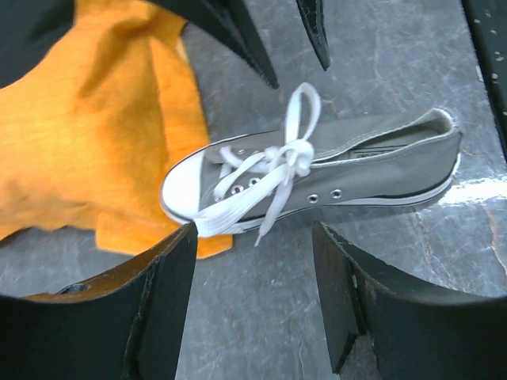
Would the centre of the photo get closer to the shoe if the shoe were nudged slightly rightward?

no

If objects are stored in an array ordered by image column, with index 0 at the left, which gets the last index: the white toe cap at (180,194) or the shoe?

the shoe

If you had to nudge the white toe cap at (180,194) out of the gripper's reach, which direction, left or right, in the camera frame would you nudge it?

left

